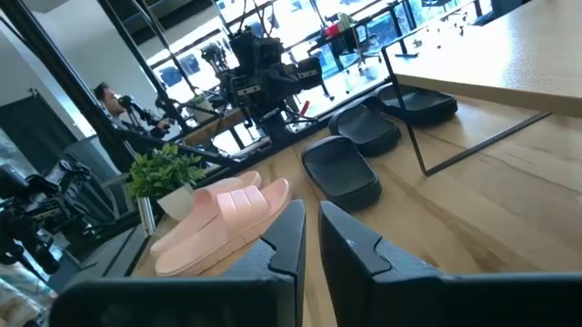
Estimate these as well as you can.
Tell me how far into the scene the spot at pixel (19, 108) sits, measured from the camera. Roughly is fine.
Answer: Looks like 222 cm.
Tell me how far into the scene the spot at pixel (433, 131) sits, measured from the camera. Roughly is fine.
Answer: Looks like 49 cm.
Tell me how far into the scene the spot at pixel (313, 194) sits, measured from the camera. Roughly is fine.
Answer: Looks like 48 cm.
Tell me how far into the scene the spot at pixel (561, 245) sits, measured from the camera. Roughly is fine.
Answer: Looks like 23 cm.
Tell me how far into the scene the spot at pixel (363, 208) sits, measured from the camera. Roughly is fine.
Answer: Looks like 39 cm.
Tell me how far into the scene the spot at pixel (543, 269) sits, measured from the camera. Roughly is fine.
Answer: Looks like 22 cm.
